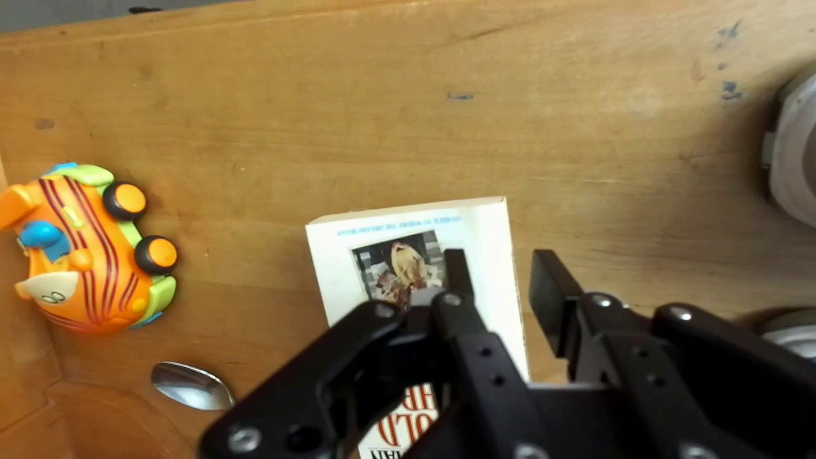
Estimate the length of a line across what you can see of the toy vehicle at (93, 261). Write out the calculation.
True span: about 12.1 cm
Endpoints: (69, 163), (111, 332)
Span in the image = sqrt((111 - 69)^2 + (332 - 163)^2) = 174 px
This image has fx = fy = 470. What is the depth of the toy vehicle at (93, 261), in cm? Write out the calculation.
Depth = focal length * true span / span in the image = 470 * 12.1 / 174 = 32.7 cm
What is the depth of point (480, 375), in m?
0.090
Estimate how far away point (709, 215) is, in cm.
23.9
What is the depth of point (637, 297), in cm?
26.1
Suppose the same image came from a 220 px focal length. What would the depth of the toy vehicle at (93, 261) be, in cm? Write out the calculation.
Depth = focal length * true span / span in the image = 220 * 12.1 / 174 = 15.3 cm
